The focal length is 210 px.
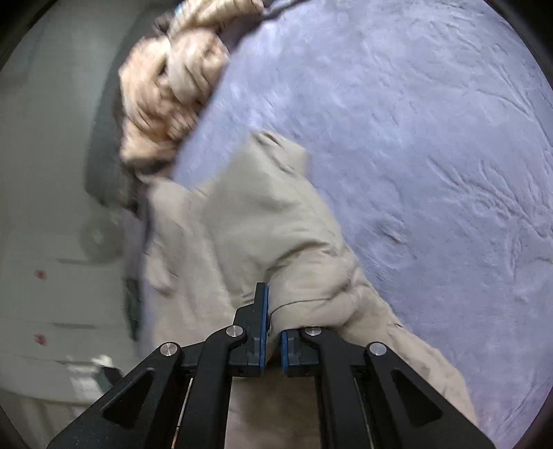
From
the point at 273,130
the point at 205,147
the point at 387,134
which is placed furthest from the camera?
the point at 205,147

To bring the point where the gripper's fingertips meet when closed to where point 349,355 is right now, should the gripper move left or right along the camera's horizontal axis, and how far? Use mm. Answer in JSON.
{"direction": "right", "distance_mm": 28}

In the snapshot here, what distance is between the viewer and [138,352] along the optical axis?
796 mm

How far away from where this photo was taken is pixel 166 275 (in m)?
0.305

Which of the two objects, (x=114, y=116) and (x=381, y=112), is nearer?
(x=381, y=112)

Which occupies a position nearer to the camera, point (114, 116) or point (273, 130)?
point (273, 130)

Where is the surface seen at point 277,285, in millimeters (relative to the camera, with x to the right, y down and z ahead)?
(3, 26, 103)

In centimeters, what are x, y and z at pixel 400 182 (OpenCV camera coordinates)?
(8.1, -3.1, 11.1)

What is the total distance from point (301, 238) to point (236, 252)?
53mm

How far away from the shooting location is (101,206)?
1.563 meters

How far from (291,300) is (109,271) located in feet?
7.739

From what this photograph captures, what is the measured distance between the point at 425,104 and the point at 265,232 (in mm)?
140

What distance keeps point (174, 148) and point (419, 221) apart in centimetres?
53.7

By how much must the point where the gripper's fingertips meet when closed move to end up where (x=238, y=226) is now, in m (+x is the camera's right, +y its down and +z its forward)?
(-0.024, -0.041, 0.019)

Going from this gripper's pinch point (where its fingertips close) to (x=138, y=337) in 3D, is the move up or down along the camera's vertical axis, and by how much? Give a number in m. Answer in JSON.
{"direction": "down", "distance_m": 0.469}

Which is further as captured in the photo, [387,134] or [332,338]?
[387,134]

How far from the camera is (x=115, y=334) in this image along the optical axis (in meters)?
1.448

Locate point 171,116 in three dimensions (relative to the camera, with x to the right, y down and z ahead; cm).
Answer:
(-23.0, -26.9, 39.7)

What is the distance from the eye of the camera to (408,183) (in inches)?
4.20

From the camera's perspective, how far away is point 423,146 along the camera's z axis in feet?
0.318

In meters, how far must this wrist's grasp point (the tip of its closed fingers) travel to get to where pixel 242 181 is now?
0.081

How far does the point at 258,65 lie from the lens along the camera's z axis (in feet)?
0.773

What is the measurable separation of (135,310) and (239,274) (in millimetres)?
832

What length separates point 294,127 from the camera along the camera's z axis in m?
0.182

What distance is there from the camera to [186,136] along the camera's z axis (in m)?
0.452

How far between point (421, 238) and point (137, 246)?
896mm

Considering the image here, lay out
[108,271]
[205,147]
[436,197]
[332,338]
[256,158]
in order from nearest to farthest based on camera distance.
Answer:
[332,338], [436,197], [256,158], [205,147], [108,271]
